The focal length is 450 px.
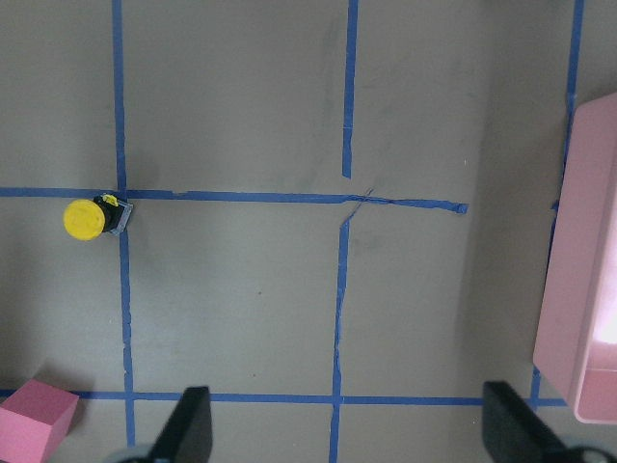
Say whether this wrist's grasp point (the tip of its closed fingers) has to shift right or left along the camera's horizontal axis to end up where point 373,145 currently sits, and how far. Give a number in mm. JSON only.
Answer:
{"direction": "right", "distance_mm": 55}

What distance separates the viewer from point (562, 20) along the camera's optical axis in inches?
17.99

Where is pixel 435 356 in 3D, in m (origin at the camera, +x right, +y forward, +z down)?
(0.144, 0.516, 0.142)

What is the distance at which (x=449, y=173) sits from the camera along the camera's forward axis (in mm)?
482

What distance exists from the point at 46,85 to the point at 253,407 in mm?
416

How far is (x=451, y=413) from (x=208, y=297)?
1.032ft

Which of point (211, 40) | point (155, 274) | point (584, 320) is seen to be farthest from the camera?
point (155, 274)

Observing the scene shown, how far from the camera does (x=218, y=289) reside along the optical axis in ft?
1.637

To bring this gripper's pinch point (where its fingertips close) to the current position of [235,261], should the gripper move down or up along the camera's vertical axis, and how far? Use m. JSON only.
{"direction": "up", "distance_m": 0.026}

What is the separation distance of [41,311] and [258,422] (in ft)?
0.907

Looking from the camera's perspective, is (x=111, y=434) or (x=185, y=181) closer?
(x=185, y=181)

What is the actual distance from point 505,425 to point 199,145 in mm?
413

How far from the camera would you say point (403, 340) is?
51.2cm

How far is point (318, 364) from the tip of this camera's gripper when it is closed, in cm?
36.6

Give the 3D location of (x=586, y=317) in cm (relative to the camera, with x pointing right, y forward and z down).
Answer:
(25.9, 41.8, 7.9)

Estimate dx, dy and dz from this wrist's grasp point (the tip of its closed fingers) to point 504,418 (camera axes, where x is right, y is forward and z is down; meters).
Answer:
(0.044, -0.032, -0.004)

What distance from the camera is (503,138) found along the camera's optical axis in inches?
18.76

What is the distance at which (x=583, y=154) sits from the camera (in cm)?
44.7

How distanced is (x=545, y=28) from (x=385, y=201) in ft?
0.786

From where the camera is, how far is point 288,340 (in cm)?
51.0

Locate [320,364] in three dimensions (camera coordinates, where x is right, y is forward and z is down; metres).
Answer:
(0.012, 0.515, 0.151)

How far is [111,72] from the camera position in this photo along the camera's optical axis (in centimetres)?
46.0

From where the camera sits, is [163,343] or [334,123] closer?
[334,123]

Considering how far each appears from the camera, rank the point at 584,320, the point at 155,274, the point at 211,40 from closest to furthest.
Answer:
the point at 584,320
the point at 211,40
the point at 155,274

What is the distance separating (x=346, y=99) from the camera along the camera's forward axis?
1.534 ft

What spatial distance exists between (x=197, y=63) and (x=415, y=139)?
0.240 meters

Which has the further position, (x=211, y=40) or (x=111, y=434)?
(x=111, y=434)
